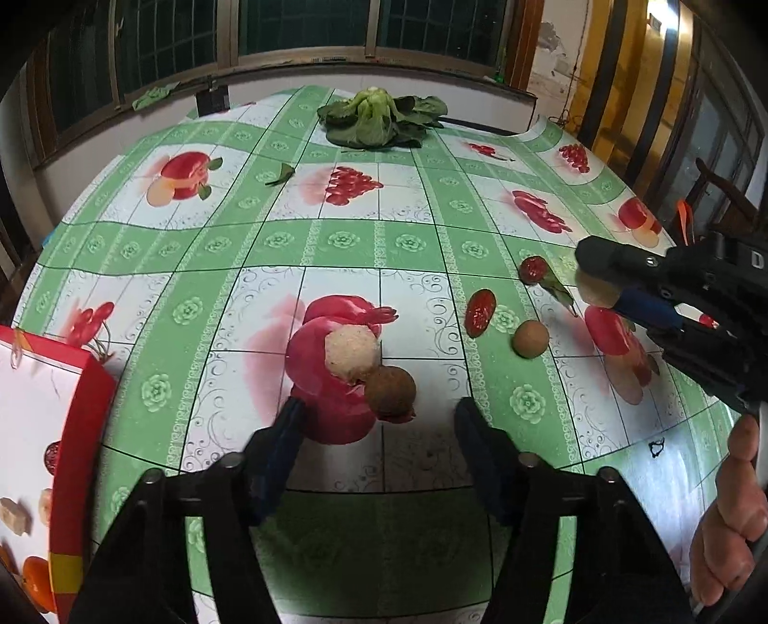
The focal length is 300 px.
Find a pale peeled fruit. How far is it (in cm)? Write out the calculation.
Location: (353, 356)
Endpoints: (352, 324), (352, 382)
Size in pixels = 382 - 324 = 58 px
True size ≈ 2.7 cm
Depth = focal length · true size / size in pixels = 300 · 2.7 / 58 = 14.0 cm
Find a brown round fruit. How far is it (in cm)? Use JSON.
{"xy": [532, 336], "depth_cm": 14.7}
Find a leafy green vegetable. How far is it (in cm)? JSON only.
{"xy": [372, 120], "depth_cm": 33.1}
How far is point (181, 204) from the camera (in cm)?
22.6
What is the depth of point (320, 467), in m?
0.114
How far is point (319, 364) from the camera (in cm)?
14.6
